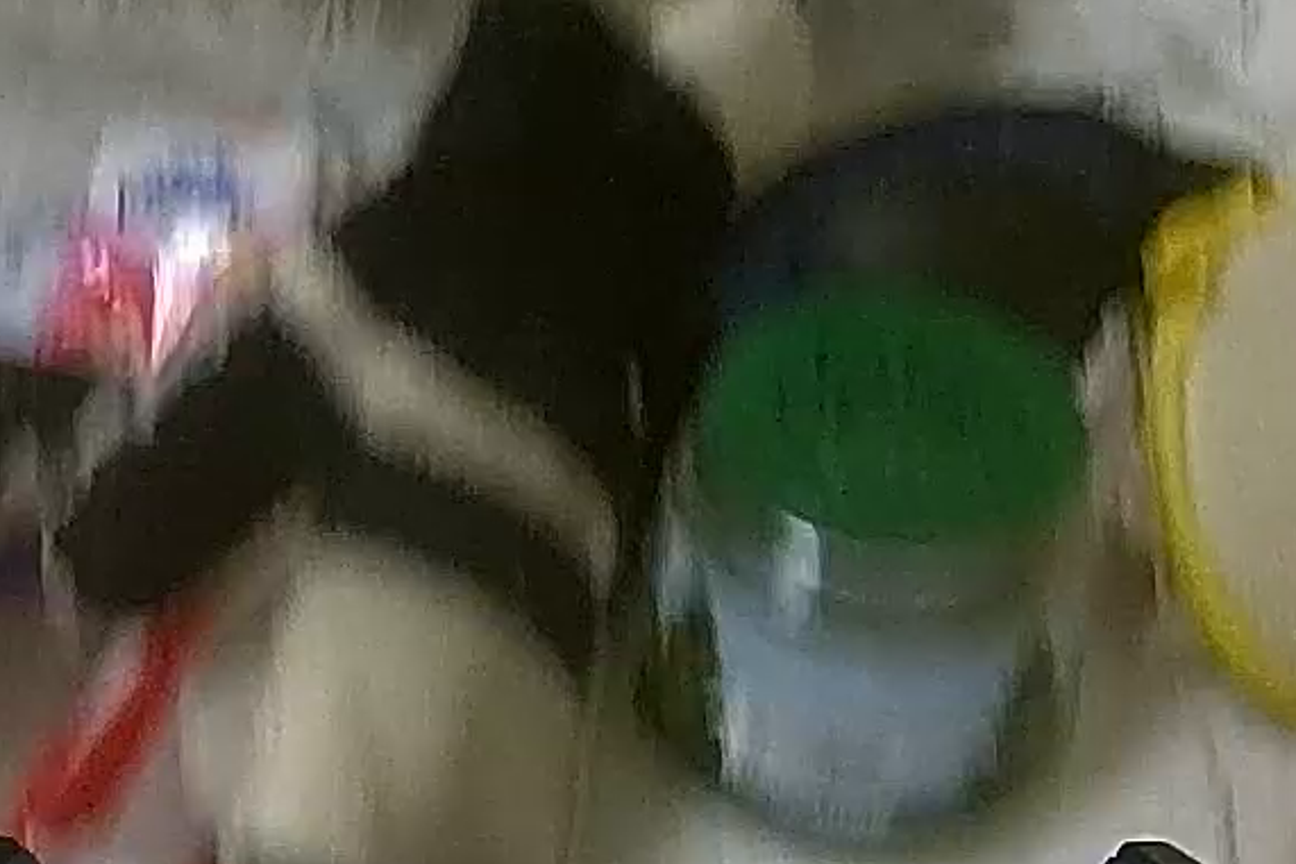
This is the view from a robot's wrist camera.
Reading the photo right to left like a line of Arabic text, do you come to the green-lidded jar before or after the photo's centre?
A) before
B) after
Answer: A
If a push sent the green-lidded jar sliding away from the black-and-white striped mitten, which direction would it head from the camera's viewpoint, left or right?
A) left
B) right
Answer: B
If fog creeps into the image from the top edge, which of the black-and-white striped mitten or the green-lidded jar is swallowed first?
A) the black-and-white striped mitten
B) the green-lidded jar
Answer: A
